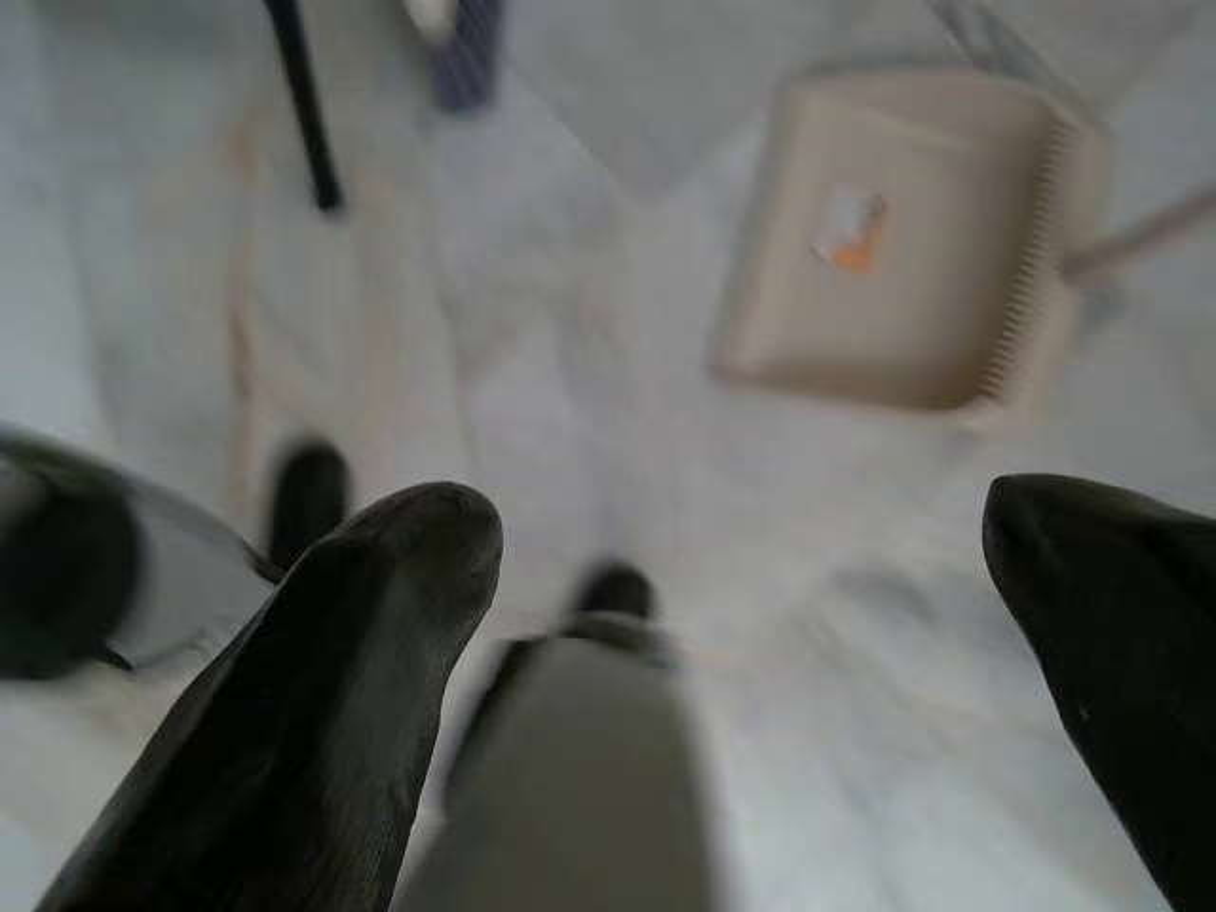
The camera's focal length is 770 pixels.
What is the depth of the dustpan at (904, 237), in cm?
57.5
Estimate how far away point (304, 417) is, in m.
0.652
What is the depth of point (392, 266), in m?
0.649
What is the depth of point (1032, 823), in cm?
62.5
